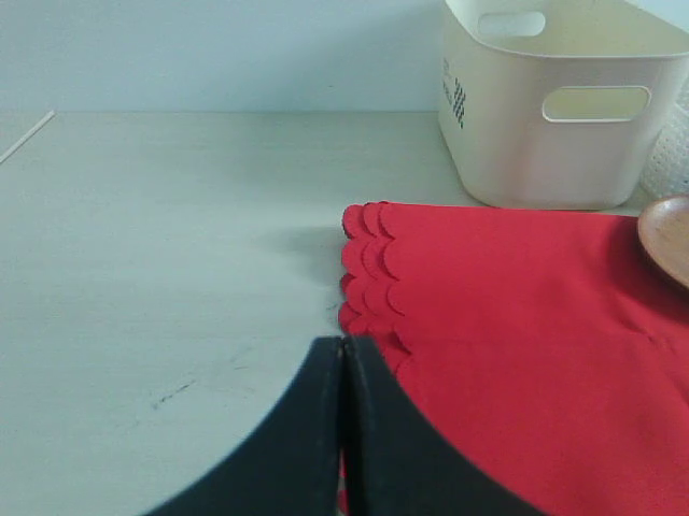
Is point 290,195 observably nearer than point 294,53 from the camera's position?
Yes

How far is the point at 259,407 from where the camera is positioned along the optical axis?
1.024 feet

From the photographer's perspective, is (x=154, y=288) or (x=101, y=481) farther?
(x=154, y=288)

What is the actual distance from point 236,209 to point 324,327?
0.566 ft

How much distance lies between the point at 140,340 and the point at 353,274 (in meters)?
0.154

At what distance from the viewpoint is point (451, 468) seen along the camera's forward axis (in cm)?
6.9

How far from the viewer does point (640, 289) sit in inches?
15.12

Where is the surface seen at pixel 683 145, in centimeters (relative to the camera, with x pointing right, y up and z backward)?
(28.6, 7.4, -44.9)

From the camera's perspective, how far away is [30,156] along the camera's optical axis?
57.3 cm

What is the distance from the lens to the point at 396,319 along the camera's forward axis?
358mm

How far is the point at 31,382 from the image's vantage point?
12.95 inches

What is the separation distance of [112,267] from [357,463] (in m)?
0.385

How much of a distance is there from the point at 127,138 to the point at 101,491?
1.412 ft

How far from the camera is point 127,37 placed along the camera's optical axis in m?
0.613

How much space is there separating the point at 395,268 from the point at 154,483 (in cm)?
21.0

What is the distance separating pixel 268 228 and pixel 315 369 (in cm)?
36.9

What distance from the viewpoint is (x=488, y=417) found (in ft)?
0.980

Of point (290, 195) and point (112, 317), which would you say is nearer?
point (112, 317)

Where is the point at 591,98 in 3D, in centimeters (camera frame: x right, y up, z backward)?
(26.7, 14.6, -57.4)

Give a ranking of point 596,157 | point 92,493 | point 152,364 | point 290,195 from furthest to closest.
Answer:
point 290,195 → point 596,157 → point 152,364 → point 92,493

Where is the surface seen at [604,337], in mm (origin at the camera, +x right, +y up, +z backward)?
(170, -67, -348)

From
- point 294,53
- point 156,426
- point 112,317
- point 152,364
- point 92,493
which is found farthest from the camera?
point 294,53

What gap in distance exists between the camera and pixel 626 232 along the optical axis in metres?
0.432
